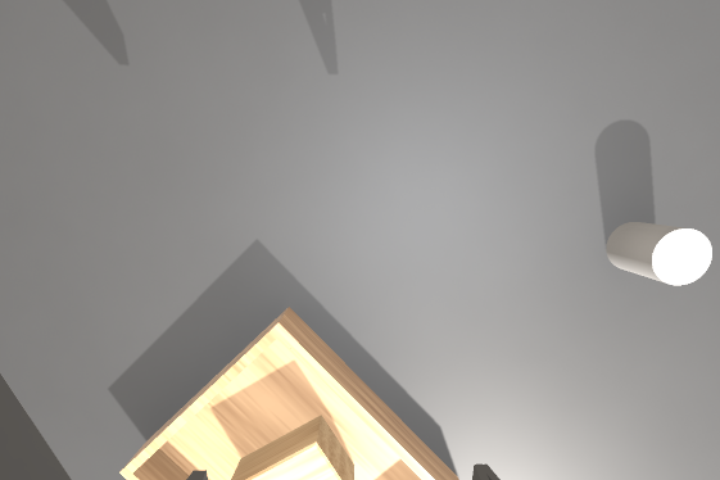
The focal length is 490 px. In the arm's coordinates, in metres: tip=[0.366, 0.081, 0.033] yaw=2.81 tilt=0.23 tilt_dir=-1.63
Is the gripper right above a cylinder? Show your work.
Cylinder: pixel (660, 252)
Spot straight below the gripper: (351, 349)
Error right in the image ≈ 0.115 m
Error up in the image ≈ 0.048 m
Image right, in the arm's axes = (cos(yaw), sin(yaw)) = (cos(2.81), sin(2.81)) = (-0.946, 0.326)
Image up, in the arm's axes = (-sin(yaw), cos(yaw)) = (-0.326, -0.946)
Move = error right × image right + error up × image up = 0.115 × (-0.946, 0.326) + 0.048 × (-0.326, -0.946) = (-0.124, -0.008) m
Goal = tip + move = (0.366, 0.081) + (-0.124, -0.008) = (0.242, 0.073) m
Length of the move = √((-0.124)² + (-0.008)²) = 0.124 m
Lined up (within 0.02 m)? 0.124 ≥ 0.02, so no
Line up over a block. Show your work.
Block: pixel (293, 479)
Spot straight below the gripper: (351, 349)
Error right in the image ≈ -0.025 m
Error up in the image ≈ -0.049 m
Image right, in the arm's axes = (cos(yaw), sin(yaw)) = (cos(2.81), sin(2.81)) = (-0.946, 0.326)
Image up, in the arm's axes = (-sin(yaw), cos(yaw)) = (-0.326, -0.946)
Move = error right × image right + error up × image up = -0.025 × (-0.946, 0.326) + (-0.049) × (-0.326, -0.946) = (0.040, 0.038) m
Goal = tip + move = (0.366, 0.081) + (0.040, 0.038) = (0.406, 0.119) m
Length of the move = √(0.040² + 0.038²) = 0.055 m
Lined up before moving (within 0.02 m)? 0.055 ≥ 0.02, so no
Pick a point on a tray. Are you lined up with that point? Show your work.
Tray: pixel (274, 410)
Spot straight below the gripper: (351, 349)
Error right in the image ≈ -0.037 m
Error up in the image ≈ -0.030 m
Image right, in the arm's axes = (cos(yaw), sin(yaw)) = (cos(2.81), sin(2.81)) = (-0.946, 0.326)
Image up, in the arm's axes = (-sin(yaw), cos(yaw)) = (-0.326, -0.946)
Move = error right × image right + error up × image up = -0.037 × (-0.946, 0.326) + (-0.030) × (-0.326, -0.946) = (0.045, 0.016) m
Goal = tip + move = (0.366, 0.081) + (0.045, 0.016) = (0.411, 0.097) m
Length of the move = √(0.045² + 0.016²) = 0.048 m
Lined up (within 0.02 m)? 0.048 ≥ 0.02, so no
